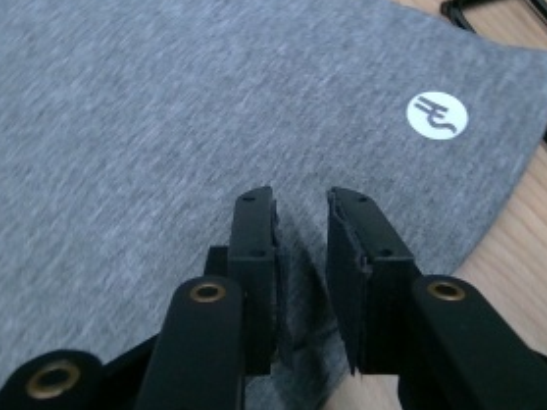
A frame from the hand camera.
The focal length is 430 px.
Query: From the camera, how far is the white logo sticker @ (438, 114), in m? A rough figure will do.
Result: Approximately 0.14 metres
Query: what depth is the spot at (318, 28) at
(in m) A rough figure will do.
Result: Approximately 0.15 metres
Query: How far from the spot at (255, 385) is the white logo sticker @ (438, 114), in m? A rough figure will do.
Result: Approximately 0.10 metres
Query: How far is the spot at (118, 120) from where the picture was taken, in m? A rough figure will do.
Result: Approximately 0.13 metres
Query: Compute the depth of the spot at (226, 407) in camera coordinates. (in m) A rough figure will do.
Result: Approximately 0.05 metres
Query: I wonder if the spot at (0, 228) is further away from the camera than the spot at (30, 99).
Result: No
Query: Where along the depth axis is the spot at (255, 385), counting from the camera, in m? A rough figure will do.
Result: Approximately 0.09 metres
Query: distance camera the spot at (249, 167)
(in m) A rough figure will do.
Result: Approximately 0.11 metres
